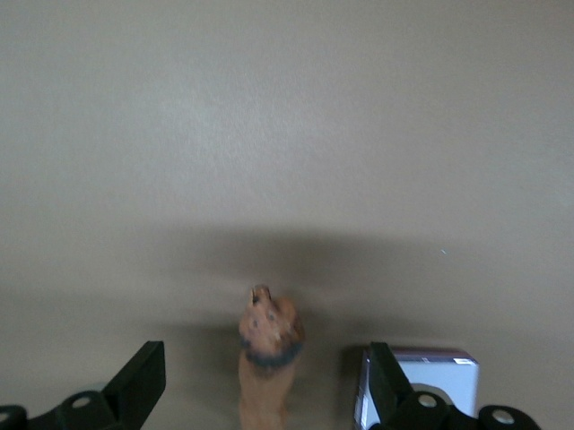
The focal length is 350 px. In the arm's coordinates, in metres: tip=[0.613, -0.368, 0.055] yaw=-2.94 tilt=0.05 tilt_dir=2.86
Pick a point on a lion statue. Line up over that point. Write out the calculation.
Lion statue: pixel (267, 354)
Where the gripper would land: (267, 350)
Gap right in the picture ≈ 0.000 m
Gap up in the picture ≈ -0.002 m
Picture right, in the arm's axes = (cos(yaw), sin(yaw)) = (cos(-2.94), sin(-2.94)) = (-0.980, -0.200)
Picture up, in the arm's axes = (-sin(yaw), cos(yaw)) = (0.200, -0.980)
Move = gap right * picture right + gap up * picture up = 0.000 * (-0.980, -0.200) + (-0.002) * (0.200, -0.980) = (0.000, 0.002) m
Target = tip + move = (0.613, -0.368) + (0.000, 0.002) = (0.613, -0.366) m
Length of the move = sqrt(0.000^2 + 0.002^2) = 0.002 m
Lined up before moving (within 0.02 m)? 0.002 < 0.02, so yes
